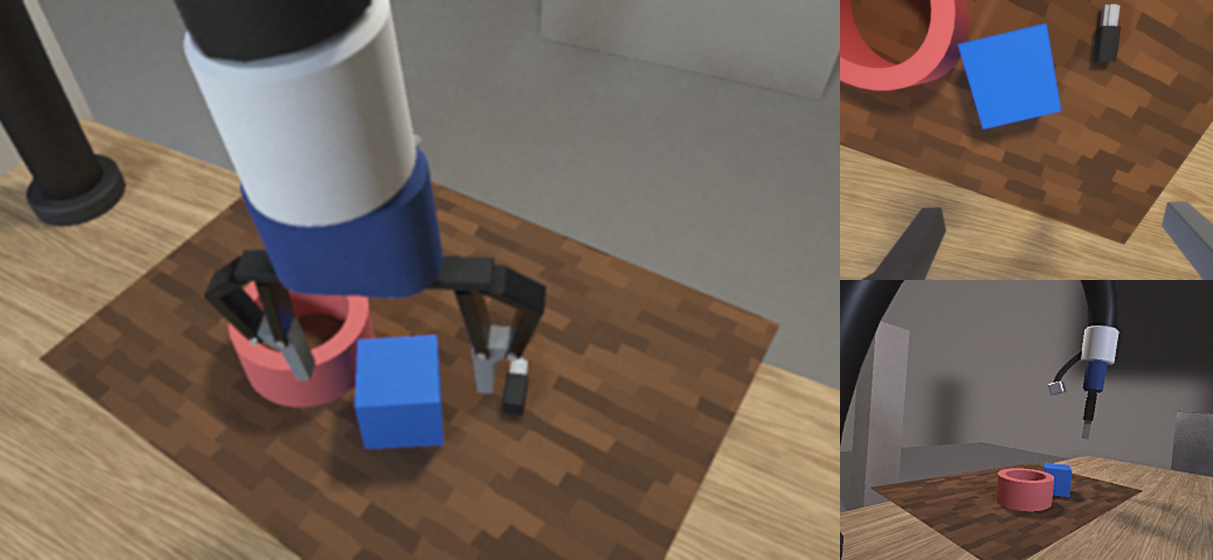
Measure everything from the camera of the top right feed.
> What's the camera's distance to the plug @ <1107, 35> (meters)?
0.178 m
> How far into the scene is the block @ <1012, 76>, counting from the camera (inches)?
5.7 in
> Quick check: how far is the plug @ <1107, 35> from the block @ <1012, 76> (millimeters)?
91 mm
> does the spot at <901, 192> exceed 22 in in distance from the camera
no
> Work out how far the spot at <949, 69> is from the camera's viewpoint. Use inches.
7.5 in
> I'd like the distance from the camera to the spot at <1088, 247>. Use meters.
0.266 m
